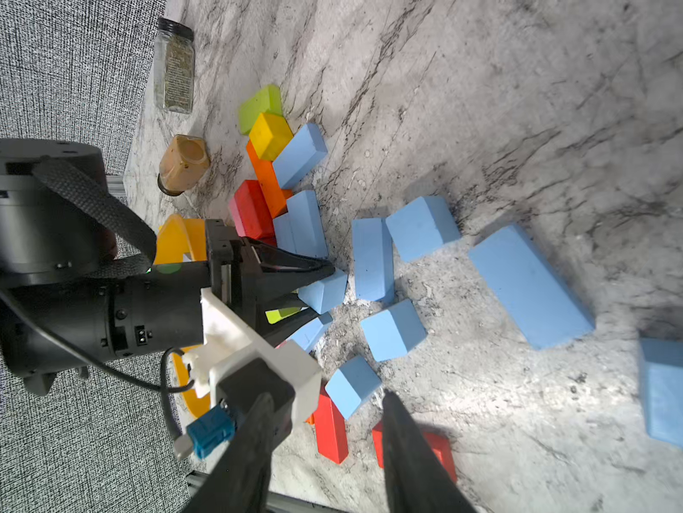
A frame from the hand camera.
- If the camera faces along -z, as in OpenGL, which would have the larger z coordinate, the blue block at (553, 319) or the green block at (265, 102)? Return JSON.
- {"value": "the blue block"}
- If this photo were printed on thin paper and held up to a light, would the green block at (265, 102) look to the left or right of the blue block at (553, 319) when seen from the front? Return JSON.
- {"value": "left"}
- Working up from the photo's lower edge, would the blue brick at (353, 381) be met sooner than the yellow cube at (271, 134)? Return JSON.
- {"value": "yes"}
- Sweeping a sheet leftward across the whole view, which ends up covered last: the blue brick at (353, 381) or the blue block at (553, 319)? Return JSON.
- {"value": "the blue brick"}
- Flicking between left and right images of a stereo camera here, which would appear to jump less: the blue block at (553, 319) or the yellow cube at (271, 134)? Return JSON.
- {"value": "the yellow cube"}
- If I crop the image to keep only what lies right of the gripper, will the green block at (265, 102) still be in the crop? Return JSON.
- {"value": "no"}
